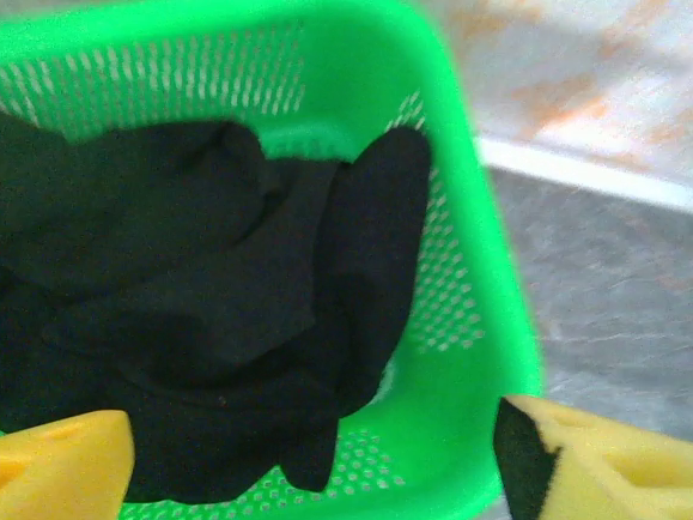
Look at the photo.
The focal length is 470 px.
[INFO] the black t-shirts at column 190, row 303 lateral offset from jaws: Left by 4.9 cm
[INFO] the black t-shirts distance along gripper axis: 9.4 cm
